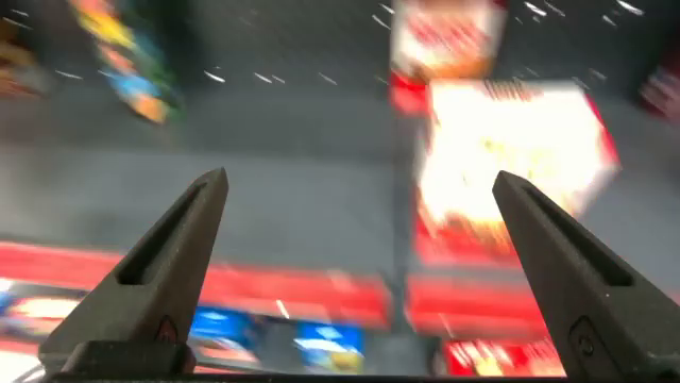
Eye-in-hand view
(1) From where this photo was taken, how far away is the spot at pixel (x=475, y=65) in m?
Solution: 0.444 m.
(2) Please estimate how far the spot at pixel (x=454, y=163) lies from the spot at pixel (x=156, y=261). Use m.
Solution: 0.189 m.
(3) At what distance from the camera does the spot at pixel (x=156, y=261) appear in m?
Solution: 0.084 m.
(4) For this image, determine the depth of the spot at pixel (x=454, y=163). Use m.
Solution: 0.227 m.
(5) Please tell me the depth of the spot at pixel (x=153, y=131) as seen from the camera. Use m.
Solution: 0.454 m.
